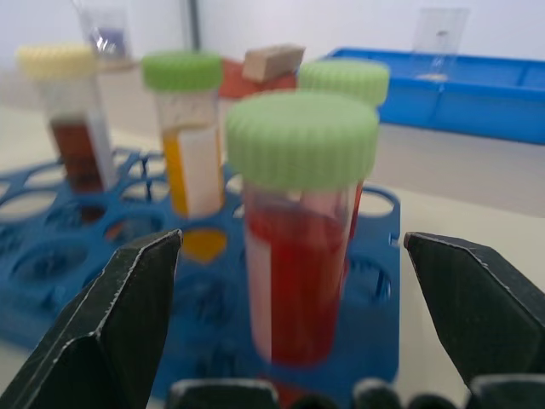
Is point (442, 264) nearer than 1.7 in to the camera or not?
No.

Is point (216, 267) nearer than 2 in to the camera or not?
No.

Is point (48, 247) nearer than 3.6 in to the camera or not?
No.

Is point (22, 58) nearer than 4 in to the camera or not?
No.

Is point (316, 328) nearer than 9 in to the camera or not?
Yes.

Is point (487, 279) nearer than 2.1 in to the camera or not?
No.

